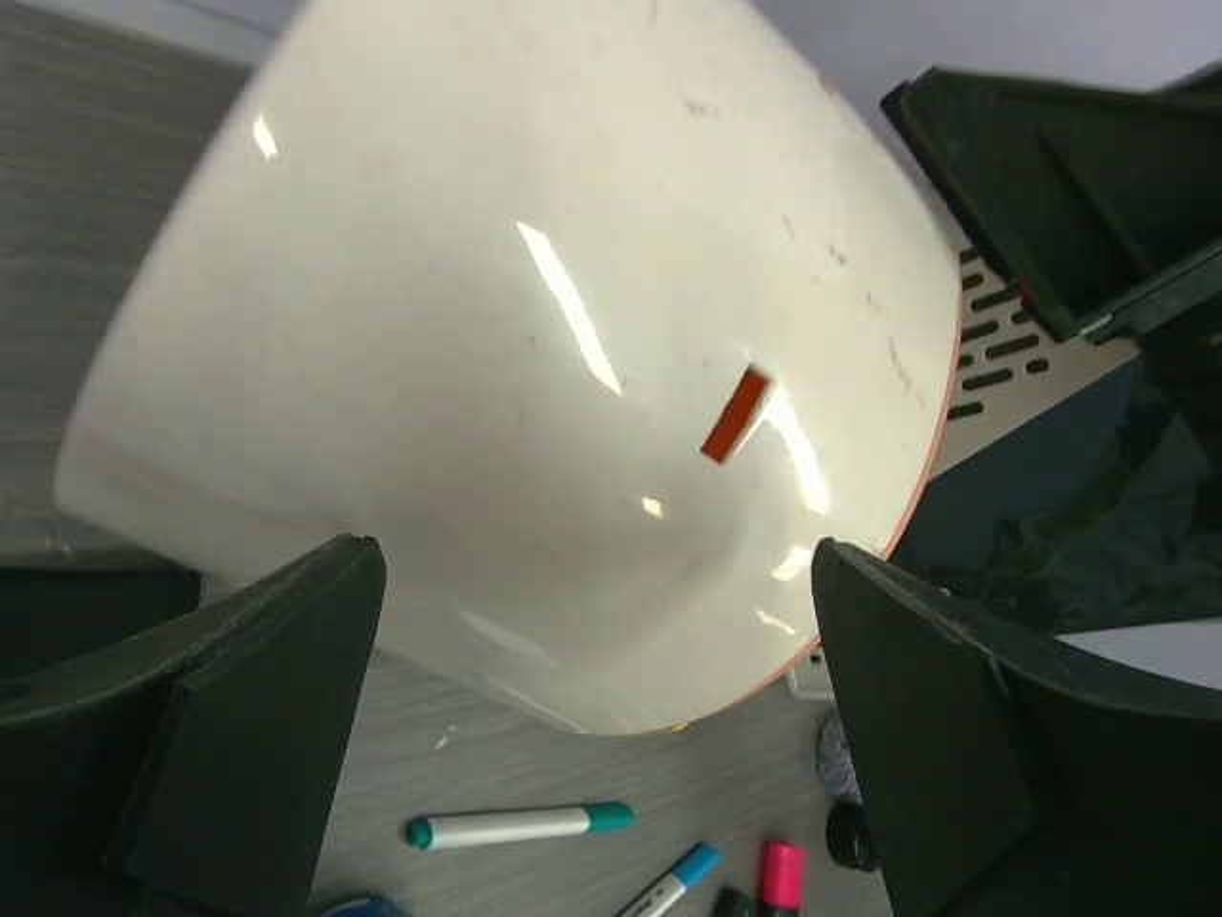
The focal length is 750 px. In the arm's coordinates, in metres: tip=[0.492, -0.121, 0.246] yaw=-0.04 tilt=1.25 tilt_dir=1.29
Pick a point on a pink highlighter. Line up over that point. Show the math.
Pink highlighter: at (783, 870)
Going straight down, the gripper lands at: (595, 554)
Error right in the image ≈ 0.295 m
Error up in the image ≈ -0.130 m
Image right, in the arm's axes = (cos(yaw), sin(yaw)) = (cos(-0.04), sin(-0.04)) = (0.999, -0.040)
Image up, in the arm's axes = (-sin(yaw), cos(yaw)) = (0.040, 0.999)
Move = error right × image right + error up × image up = 0.295 × (0.999, -0.040) + (-0.130) × (0.040, 0.999) = (0.290, -0.142) m
Target = tip + move = (0.492, -0.121) + (0.290, -0.142) = (0.782, -0.263) m
Distance to move = √(0.290² + (-0.142)²) = 0.323 m
Lined up already (within 0.02 m)? 0.323 ≥ 0.02, so no
